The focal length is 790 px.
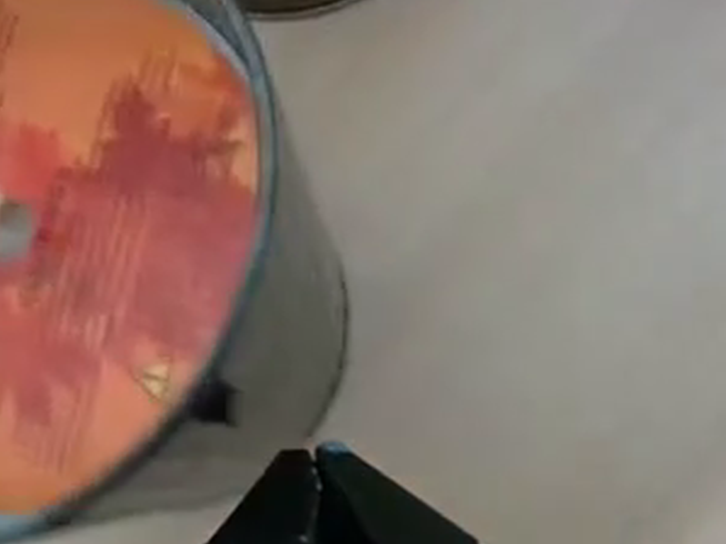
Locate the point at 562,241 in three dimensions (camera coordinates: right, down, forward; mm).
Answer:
(37, -5, 159)

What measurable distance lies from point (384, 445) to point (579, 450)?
3.5cm

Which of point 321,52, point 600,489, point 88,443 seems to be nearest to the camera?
point 88,443

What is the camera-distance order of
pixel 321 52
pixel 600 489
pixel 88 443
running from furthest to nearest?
pixel 321 52, pixel 600 489, pixel 88 443

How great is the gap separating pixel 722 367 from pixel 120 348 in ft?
0.363

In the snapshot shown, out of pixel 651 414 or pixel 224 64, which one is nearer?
pixel 224 64

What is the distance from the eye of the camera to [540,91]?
0.544 feet

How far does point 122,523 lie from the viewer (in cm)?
15.0

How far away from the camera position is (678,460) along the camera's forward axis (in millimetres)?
149

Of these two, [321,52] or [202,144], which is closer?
[202,144]

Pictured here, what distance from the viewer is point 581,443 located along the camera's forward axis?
15.0 centimetres

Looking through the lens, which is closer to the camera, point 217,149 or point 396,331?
point 217,149

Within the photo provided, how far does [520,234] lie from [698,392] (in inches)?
1.67

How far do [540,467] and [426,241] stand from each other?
4.8cm

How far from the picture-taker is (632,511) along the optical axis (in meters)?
0.147

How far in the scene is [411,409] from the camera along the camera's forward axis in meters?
0.153

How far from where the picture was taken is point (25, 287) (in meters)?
0.096

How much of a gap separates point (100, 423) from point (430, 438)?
0.076 meters

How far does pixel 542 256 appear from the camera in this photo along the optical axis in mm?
158

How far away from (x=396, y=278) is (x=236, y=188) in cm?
6.7

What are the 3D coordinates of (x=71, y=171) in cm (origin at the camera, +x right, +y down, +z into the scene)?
(-3.8, -1.3, 9.9)

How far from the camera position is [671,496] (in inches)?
5.81

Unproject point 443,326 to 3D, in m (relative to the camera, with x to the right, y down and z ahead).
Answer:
(0.015, 0.011, 0.156)
